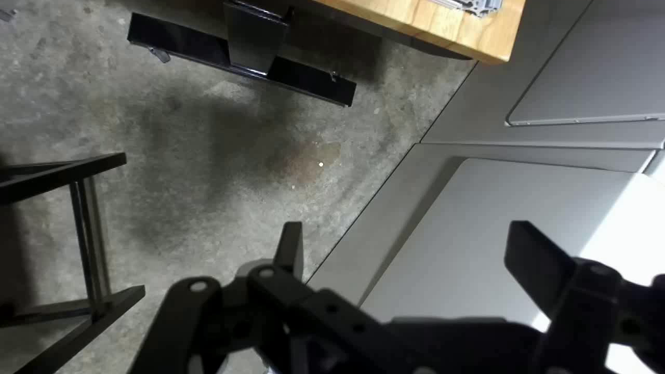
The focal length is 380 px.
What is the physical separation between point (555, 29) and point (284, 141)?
856 mm

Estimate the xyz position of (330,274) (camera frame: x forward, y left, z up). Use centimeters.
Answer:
(122.3, 1.7, -27.2)

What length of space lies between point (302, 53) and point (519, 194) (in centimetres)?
80.7

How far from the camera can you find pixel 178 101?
1.14 meters

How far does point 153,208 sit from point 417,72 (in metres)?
0.99

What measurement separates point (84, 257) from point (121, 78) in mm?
516

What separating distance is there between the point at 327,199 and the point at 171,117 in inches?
21.79

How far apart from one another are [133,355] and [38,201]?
54.5 cm

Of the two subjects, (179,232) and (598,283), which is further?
(179,232)

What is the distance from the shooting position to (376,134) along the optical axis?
4.385 feet

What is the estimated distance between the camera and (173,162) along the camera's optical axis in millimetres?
1165

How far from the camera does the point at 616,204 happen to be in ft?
1.78

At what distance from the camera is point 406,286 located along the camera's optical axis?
0.83 m

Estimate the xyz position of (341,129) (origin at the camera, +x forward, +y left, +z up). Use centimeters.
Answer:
(129.5, -1.9, 20.7)

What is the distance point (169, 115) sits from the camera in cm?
114.2

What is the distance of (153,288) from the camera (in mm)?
1197

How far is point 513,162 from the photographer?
2.618ft

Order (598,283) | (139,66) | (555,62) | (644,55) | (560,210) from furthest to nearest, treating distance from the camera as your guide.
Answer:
(139,66)
(555,62)
(644,55)
(560,210)
(598,283)

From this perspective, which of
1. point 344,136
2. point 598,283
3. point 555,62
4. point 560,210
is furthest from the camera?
point 344,136

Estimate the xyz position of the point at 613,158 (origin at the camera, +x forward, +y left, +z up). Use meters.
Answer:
(0.630, -0.459, 0.052)

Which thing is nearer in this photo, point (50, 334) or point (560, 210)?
point (560, 210)

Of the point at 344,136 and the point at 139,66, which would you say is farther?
the point at 344,136

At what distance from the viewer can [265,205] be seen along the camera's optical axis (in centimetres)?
125.8
